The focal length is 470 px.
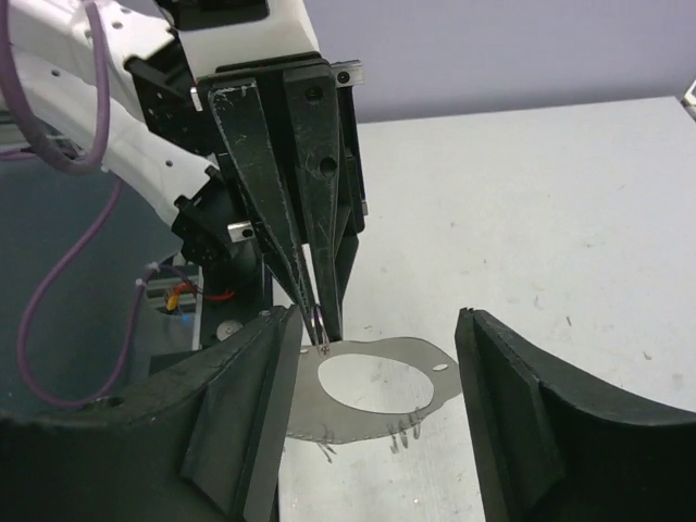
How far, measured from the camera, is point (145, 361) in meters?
0.540

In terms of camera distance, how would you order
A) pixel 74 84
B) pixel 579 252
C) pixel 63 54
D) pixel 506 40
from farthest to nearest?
pixel 506 40 → pixel 579 252 → pixel 74 84 → pixel 63 54

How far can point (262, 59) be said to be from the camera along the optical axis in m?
0.215

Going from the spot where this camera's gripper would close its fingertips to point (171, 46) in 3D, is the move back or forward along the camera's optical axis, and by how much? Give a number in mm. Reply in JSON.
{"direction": "forward", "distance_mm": 191}

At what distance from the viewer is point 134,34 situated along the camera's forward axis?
0.344 metres

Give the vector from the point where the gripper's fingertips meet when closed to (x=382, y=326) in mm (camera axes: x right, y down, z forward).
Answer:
(32, 59, 402)

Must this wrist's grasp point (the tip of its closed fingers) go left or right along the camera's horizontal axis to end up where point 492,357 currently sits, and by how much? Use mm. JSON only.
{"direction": "right", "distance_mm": 25}

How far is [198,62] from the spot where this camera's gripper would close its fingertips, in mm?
143

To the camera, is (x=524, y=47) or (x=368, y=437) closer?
(x=368, y=437)

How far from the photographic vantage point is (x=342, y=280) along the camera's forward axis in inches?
9.40

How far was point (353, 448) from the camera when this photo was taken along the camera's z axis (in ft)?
1.554

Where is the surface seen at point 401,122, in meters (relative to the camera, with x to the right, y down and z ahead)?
(0.089, -0.226, 0.764)

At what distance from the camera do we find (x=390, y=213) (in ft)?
2.134

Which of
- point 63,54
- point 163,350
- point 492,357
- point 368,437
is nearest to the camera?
point 492,357

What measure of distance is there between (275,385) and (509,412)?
0.206 ft

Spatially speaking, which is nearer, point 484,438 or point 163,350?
point 484,438

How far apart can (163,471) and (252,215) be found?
0.171 metres

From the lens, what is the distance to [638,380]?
496 mm

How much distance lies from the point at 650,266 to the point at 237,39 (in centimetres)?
58.5

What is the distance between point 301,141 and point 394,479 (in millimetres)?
365

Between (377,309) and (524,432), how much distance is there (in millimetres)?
478

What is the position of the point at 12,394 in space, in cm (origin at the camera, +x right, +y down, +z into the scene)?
(-35.4, 14.1, 52.6)

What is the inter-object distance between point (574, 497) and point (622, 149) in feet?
2.580

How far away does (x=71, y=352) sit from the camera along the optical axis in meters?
0.551

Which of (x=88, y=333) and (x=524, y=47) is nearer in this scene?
(x=88, y=333)

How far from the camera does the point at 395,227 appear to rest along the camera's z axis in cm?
63.6

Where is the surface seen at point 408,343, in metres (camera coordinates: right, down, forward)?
(0.069, 0.093, 0.532)
